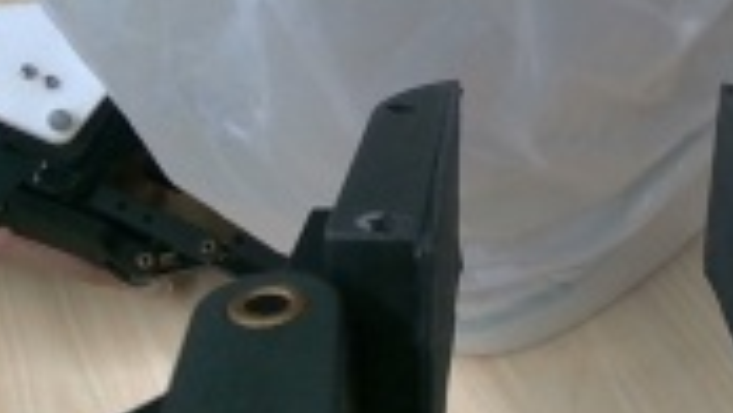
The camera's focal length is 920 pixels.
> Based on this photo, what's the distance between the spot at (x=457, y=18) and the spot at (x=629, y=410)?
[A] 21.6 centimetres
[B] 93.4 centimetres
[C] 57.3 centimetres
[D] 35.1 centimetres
[A]
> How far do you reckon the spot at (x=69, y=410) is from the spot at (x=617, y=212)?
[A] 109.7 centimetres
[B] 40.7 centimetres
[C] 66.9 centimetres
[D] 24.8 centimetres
[D]
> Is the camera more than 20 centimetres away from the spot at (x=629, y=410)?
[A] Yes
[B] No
[A]
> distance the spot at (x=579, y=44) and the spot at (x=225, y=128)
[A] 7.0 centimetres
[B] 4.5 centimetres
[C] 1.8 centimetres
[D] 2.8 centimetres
[A]
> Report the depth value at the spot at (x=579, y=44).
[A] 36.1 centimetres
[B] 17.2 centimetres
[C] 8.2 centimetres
[B]
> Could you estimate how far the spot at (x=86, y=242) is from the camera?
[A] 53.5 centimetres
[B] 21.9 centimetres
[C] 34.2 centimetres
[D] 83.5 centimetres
[C]
